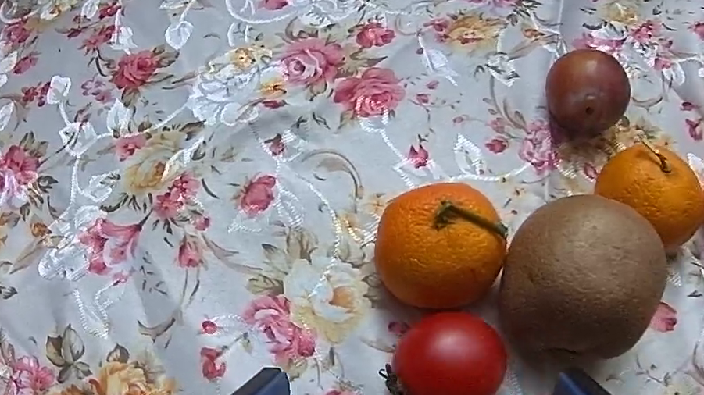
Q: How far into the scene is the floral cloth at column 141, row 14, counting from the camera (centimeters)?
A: 24 cm
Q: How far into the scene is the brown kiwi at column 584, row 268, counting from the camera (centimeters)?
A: 17 cm
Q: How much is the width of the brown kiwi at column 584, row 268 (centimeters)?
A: 5 cm
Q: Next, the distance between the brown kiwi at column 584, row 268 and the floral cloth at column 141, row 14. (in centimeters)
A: 23 cm
